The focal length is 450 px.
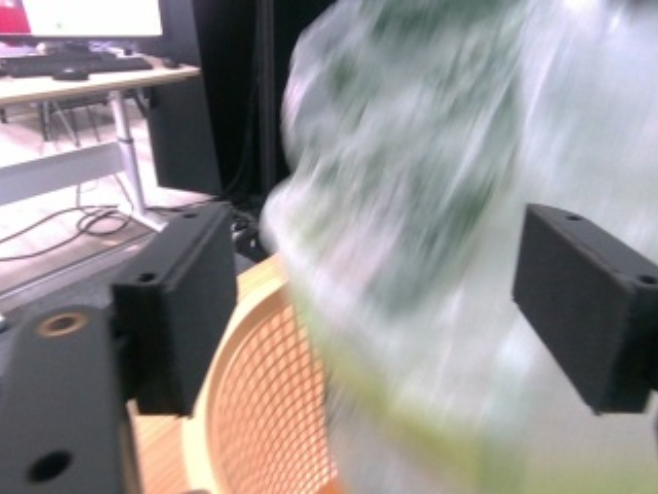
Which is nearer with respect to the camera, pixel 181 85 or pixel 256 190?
pixel 181 85

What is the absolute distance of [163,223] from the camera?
208.1 centimetres

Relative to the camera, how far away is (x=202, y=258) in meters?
0.089

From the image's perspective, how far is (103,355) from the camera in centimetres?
6.6

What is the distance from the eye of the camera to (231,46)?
5.541 ft

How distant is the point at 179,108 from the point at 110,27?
0.393m

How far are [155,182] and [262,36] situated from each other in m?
1.217

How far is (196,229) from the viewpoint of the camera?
9.5cm

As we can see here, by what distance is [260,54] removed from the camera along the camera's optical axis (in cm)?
154.5

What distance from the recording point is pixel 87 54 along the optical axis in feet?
5.294

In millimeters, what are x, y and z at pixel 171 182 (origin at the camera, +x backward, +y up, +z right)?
(-2168, 309, -748)

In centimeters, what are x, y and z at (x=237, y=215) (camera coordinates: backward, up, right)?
(-208.8, 14.7, -42.0)

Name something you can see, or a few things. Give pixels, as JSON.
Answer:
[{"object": "basket", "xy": [266, 402]}, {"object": "blurred bag", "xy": [451, 206]}]

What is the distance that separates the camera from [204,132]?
6.149ft

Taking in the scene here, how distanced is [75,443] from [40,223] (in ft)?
7.891

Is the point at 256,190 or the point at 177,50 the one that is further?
the point at 256,190

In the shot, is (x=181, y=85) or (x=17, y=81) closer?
(x=17, y=81)
